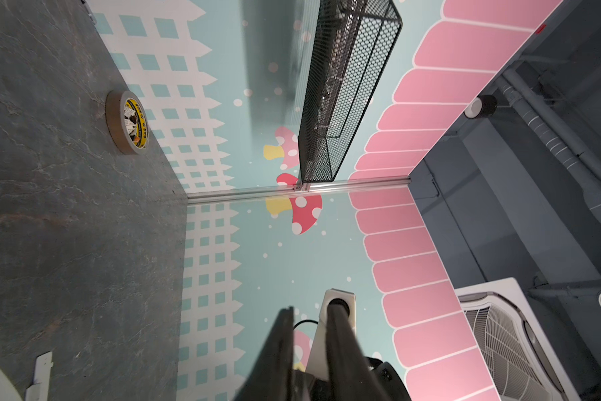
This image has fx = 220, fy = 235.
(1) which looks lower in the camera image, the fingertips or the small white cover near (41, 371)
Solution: The small white cover near (41, 371)
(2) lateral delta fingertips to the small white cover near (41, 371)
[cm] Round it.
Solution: Left: 25 centimeters
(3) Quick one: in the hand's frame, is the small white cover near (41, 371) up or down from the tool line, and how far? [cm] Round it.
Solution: Down: 15 centimeters
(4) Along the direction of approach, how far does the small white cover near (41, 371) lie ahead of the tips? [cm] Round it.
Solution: Around 6 centimeters
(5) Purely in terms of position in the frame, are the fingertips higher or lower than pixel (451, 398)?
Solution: Higher
